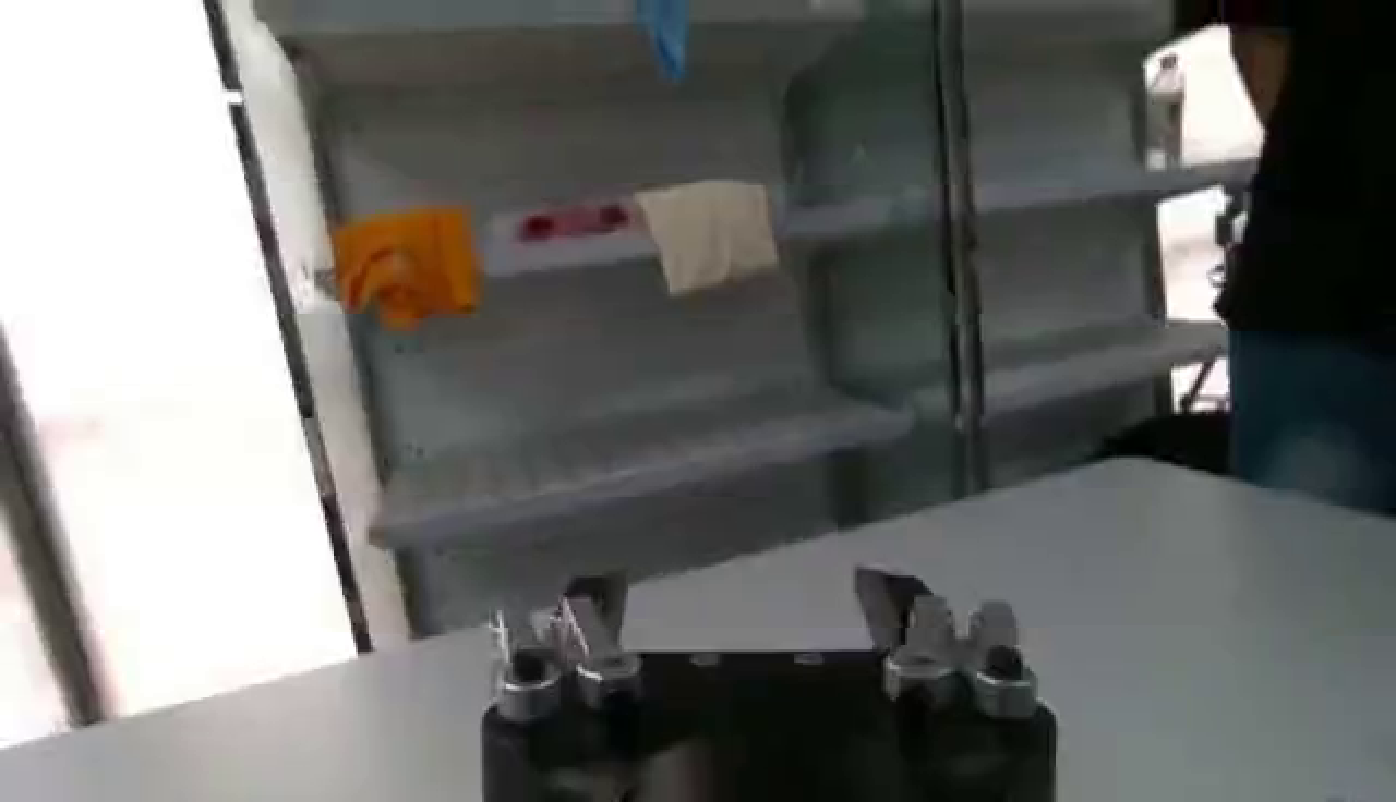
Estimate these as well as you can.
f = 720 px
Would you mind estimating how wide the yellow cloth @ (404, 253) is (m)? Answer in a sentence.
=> The width of the yellow cloth @ (404, 253) is 0.185m.
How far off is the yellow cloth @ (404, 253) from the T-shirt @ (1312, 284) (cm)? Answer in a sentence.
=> Measured point to point, the T-shirt @ (1312, 284) and the yellow cloth @ (404, 253) are 106.9cm apart.
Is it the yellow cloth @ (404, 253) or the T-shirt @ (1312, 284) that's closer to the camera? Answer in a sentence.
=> The nearer to the camera, of the yellow cloth @ (404, 253) and the T-shirt @ (1312, 284), is the T-shirt.
